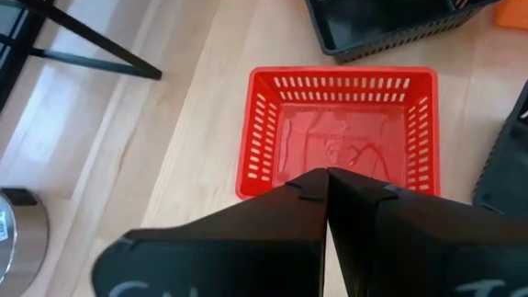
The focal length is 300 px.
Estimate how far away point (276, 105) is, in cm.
28.8
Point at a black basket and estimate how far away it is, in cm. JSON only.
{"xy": [380, 6], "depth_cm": 30.7}
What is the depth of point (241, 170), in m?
0.231
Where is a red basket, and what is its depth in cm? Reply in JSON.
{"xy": [347, 118], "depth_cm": 28.5}
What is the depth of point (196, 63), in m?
0.330
